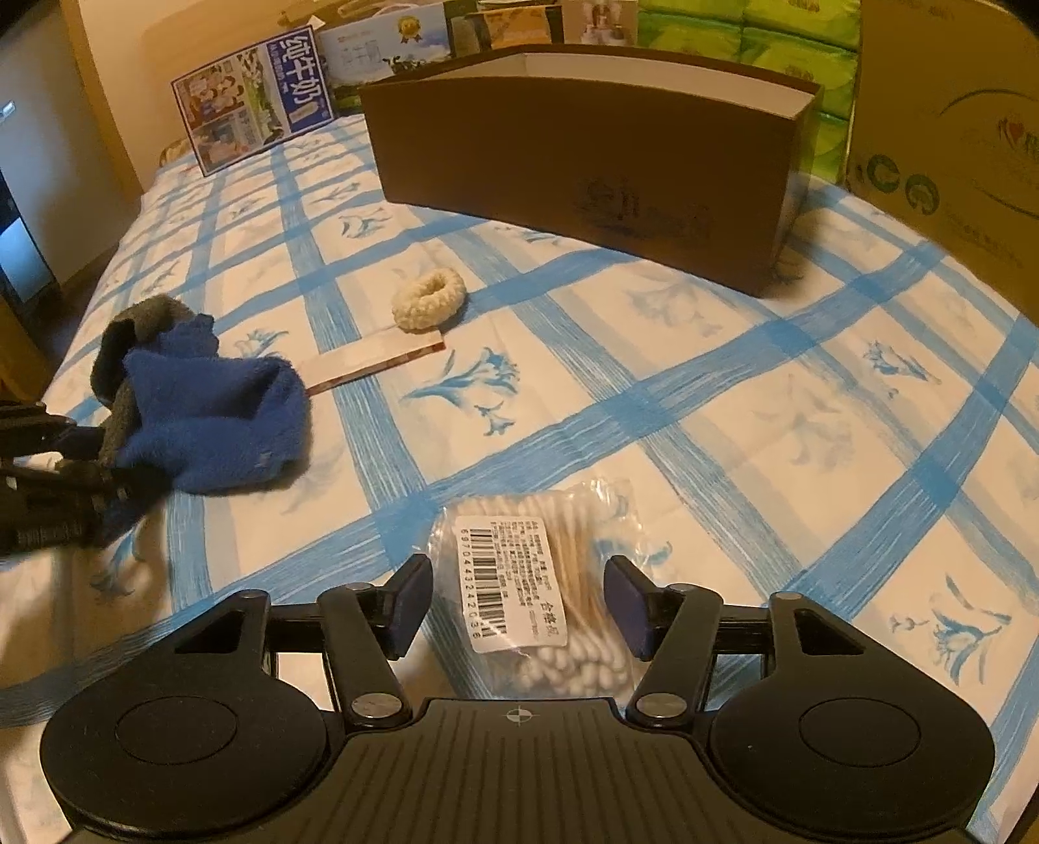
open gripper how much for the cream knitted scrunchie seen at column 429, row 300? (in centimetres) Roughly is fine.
5 cm
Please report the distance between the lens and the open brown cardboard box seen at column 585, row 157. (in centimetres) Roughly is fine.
26 cm
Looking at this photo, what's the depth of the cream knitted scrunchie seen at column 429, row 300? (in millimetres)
259 mm
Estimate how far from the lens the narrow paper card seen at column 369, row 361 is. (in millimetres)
255 mm
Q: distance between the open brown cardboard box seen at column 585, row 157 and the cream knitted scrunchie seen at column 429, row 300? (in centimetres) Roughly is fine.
14 cm
